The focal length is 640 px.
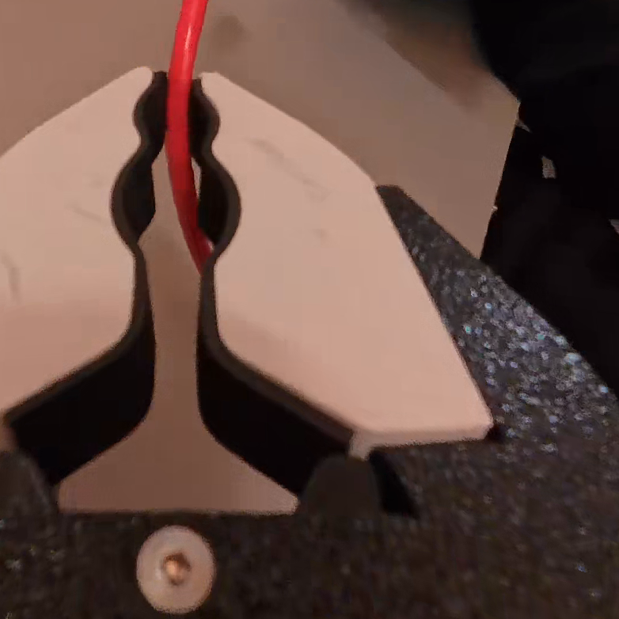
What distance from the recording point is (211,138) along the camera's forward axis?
0.330 ft

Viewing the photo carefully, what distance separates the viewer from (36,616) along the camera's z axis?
51 mm

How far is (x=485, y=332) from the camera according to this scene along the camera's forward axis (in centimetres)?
8.1

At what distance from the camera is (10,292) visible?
0.241 ft

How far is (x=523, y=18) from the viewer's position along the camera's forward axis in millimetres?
369

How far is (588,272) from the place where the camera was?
0.404 meters
